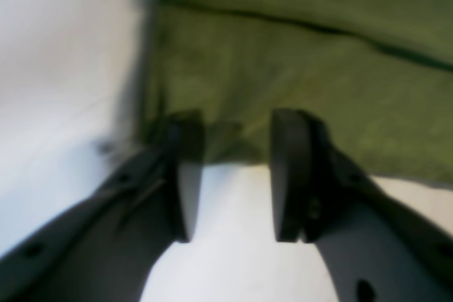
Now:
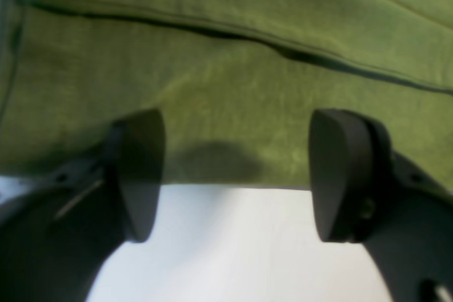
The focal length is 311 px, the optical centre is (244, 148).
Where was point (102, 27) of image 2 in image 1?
[223, 20]
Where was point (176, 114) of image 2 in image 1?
[277, 101]
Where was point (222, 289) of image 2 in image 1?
[298, 264]
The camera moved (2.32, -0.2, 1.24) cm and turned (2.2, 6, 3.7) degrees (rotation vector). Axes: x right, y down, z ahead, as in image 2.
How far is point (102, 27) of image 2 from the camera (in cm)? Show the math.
Match in image 1: (223, 20)
Lens distortion: small
Corrected for the turn = (223, 20) rotated by (-2.2, -6, -3.7) degrees = (183, 35)
Parallax in x = 183 - 102 = 81 px
Pixels from centre = 183 - 244 = -61 px
Depth = (focal length × move right - pixels from centre × move ahead) / parallax = (311 × 2.32 - (-61) × 1.24) / 81 = (721.52 - (-75.64)) / 81 = 797.16 / 81 = 9.8 cm
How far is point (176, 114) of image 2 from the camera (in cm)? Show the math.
Match in image 1: (277, 101)
Lens distortion: small
Corrected for the turn = (277, 101) rotated by (-2.2, -6, -3.7) degrees = (242, 112)
Parallax in x = 242 - 176 = 66 px
Pixels from centre = 242 - 244 = -2 px
Depth = (focal length × move right - pixels from centre × move ahead) / parallax = (311 × 2.32 - (-2) × 1.24) / 66 = (721.52 - (-2.48)) / 66 = 724 / 66 = 11.0 cm
